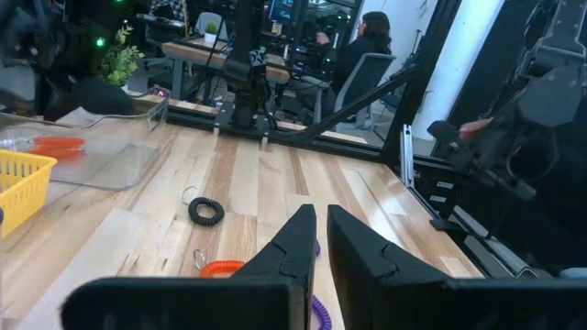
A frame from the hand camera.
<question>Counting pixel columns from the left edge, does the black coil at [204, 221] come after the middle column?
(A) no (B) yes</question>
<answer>(A) no</answer>
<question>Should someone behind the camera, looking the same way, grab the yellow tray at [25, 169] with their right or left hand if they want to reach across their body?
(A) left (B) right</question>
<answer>(B) right</answer>
